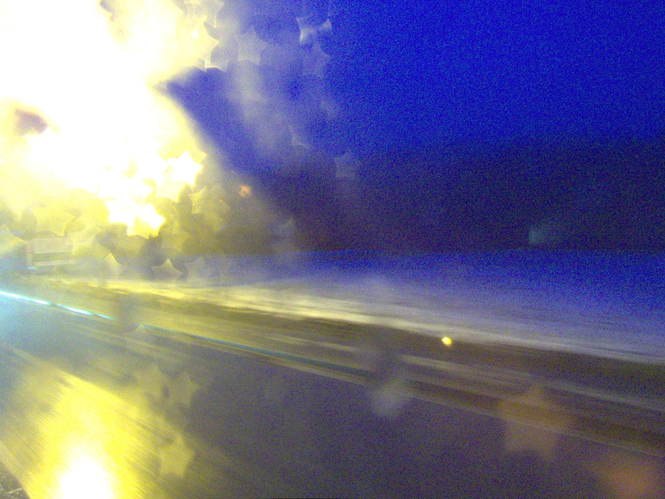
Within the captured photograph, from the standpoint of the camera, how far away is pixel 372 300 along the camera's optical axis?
12.1m

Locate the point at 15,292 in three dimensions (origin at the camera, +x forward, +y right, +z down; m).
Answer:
(14.80, -11.78, 1.54)

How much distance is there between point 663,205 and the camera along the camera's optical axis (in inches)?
2919

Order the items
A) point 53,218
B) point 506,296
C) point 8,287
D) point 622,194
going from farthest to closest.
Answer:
point 622,194 > point 53,218 > point 8,287 > point 506,296

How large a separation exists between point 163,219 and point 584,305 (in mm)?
66752

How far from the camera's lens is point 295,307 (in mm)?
9858

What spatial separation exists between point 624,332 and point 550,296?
4.90 meters

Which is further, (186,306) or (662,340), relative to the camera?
(186,306)

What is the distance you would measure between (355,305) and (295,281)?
299 inches

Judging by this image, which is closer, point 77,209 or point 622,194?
point 77,209

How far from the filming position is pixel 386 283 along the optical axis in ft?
53.2

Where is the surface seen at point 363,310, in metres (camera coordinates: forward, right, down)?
(9.67, 0.71, 1.37)

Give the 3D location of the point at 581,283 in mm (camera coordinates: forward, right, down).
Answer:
(14474, 8377, 1118)

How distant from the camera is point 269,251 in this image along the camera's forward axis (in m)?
62.7

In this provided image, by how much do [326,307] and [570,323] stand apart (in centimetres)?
509

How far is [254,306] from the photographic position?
940 centimetres

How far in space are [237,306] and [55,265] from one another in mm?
19171

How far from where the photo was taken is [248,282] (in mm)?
18533

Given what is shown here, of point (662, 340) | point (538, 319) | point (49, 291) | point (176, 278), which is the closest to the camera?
point (662, 340)

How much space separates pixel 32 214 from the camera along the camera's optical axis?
65614 mm

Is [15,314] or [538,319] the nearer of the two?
[538,319]

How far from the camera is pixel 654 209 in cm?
7497

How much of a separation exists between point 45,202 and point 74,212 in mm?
4560
